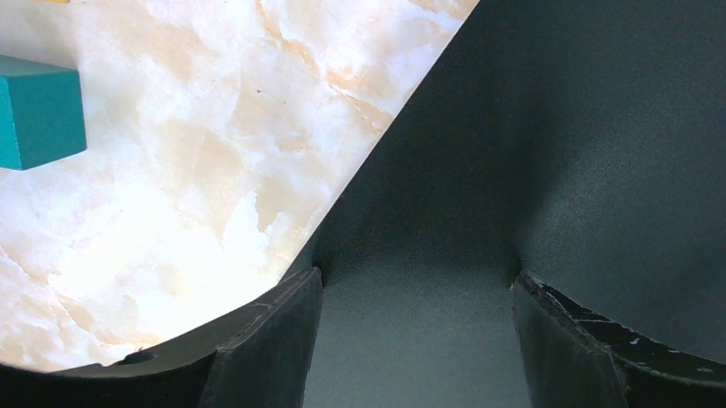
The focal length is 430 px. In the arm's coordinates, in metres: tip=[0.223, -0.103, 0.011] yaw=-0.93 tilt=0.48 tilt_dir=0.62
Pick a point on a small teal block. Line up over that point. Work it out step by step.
Small teal block: pixel (37, 123)
Where the gripper would land: (413, 274)
Error right in the image ≈ -0.104 m
Error up in the image ≈ 0.056 m
Image right, in the arm's axes = (cos(yaw), sin(yaw)) = (cos(-0.93), sin(-0.93)) = (0.598, -0.802)
Image up, in the arm's axes = (-sin(yaw), cos(yaw)) = (0.802, 0.598)
Move = error right · image right + error up · image up = -0.104 · (0.598, -0.802) + 0.056 · (0.802, 0.598) = (-0.017, 0.117) m
Goal = tip + move = (0.223, -0.103) + (-0.017, 0.117) = (0.206, 0.014) m
Distance to move = √((-0.017)² + 0.117²) = 0.118 m
Lined up before moving (within 0.02 m)? 0.118 ≥ 0.02, so no
